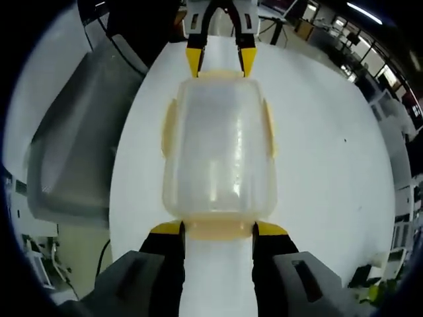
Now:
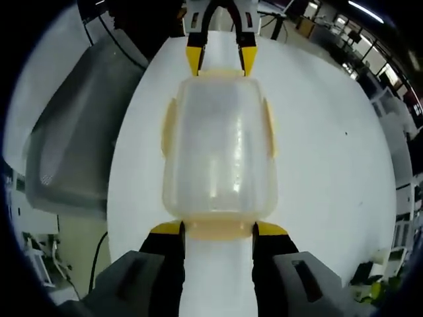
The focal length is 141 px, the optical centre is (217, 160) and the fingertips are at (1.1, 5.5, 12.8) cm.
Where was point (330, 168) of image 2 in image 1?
[329, 172]
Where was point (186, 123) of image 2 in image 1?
[186, 124]
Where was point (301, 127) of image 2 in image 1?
[300, 133]
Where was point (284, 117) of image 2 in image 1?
[283, 123]
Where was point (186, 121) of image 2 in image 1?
[186, 122]
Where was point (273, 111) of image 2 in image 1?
[273, 113]
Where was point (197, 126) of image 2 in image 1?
[198, 127]
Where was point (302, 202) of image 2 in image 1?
[300, 207]
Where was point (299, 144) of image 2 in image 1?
[298, 150]
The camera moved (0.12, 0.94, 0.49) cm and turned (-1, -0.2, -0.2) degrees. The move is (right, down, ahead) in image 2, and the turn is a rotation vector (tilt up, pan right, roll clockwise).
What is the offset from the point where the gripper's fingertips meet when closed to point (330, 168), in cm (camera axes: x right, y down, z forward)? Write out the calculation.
Same point in image 1: (329, 172)
Lens distortion: too large to triangulate
Depth ~ 23.5 cm
Right of the camera ~ 25.1 cm
Down from the camera ~ 1.6 cm
Offset = (right, down, depth) - fingertips = (25.1, 1.6, 23.5) - (1.1, 5.5, 12.8) = (24.0, -3.9, 10.7) cm
Is that point where the fingertips would close? no
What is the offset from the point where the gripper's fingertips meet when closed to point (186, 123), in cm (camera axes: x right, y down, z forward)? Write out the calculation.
Same point in image 1: (186, 124)
Lens distortion: small
With the camera's turn undone = (186, 124) rotated by (1, 0.2, 0.2) degrees = (187, 121)
Parallax in y = 121 - 123 = -2 px, too small to triangulate
Depth ~ 20.7 cm
Right of the camera ~ -4.7 cm
Down from the camera ~ -5.7 cm
Offset = (right, down, depth) - fingertips = (-4.7, -5.7, 20.7) - (1.1, 5.5, 12.8) = (-5.8, -11.2, 7.9) cm
Is that point where the fingertips would close? no
